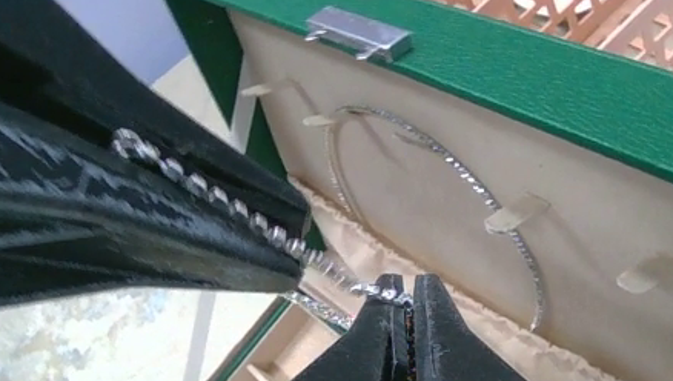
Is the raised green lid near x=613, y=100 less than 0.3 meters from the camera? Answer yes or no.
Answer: Yes
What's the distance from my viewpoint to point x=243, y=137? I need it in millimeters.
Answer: 298 millimeters
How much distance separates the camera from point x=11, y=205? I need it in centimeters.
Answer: 8.8 centimeters
